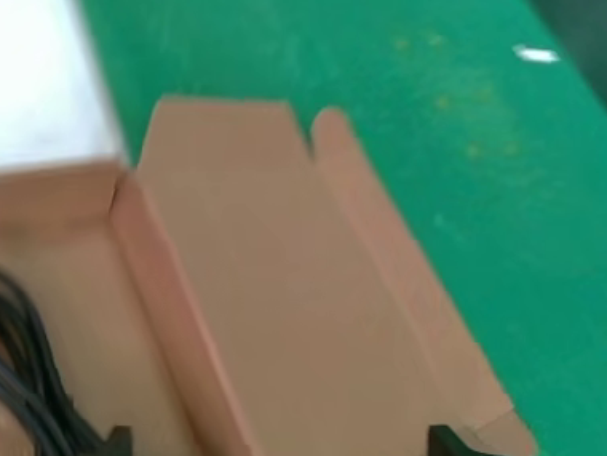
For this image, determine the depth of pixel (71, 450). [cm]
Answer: 30.6 cm.
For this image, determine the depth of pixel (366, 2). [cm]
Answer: 69.4 cm.
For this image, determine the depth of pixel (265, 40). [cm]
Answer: 57.9 cm.
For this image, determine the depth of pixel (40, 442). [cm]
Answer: 30.8 cm.
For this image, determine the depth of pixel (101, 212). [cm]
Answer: 41.3 cm.
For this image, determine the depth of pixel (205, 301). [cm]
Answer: 36.8 cm.
